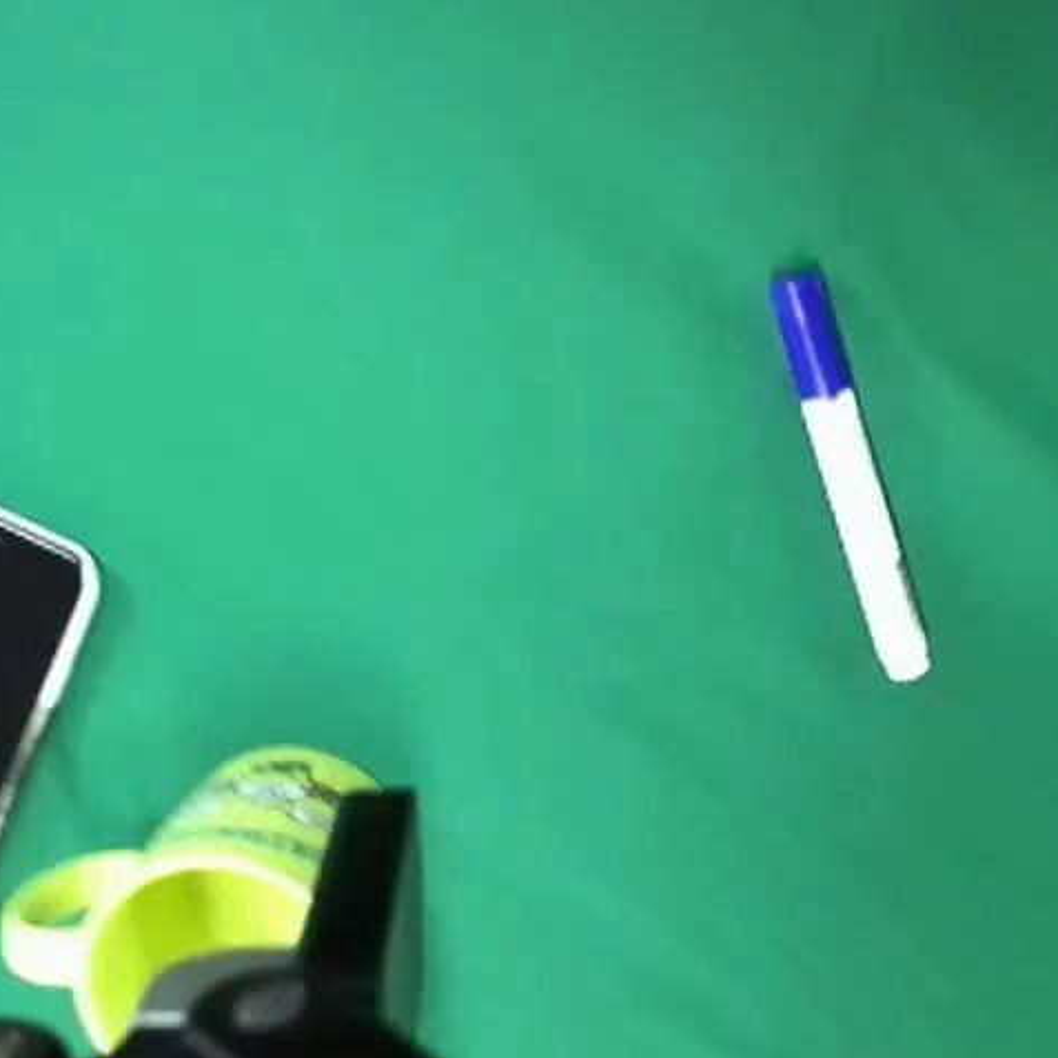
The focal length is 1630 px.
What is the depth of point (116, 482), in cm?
52.6
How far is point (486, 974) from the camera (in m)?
0.569
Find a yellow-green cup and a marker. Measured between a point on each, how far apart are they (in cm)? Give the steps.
Yellow-green cup: pixel (134, 912), depth ≈ 50.1 cm
Marker: pixel (823, 384), depth ≈ 48.5 cm
Gap in the image plane ≈ 26.4 cm
Depth gap = 50.1 - 48.5 = 1.6 cm
Distance = sqrt(gap in the image plane^2 + depth gap^2) = sqrt(26.4^2 + 1.6^2) = 26.4 cm
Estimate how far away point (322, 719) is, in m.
0.545
